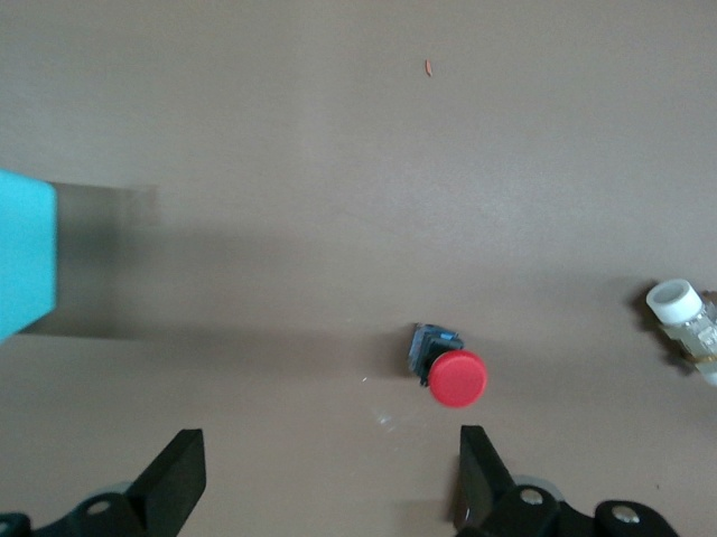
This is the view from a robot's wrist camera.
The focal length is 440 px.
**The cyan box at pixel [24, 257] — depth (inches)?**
Around 10.5 inches.

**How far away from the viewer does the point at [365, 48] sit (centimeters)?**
Around 31.2 centimeters.

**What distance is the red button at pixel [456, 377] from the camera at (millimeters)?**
Around 273 millimeters.

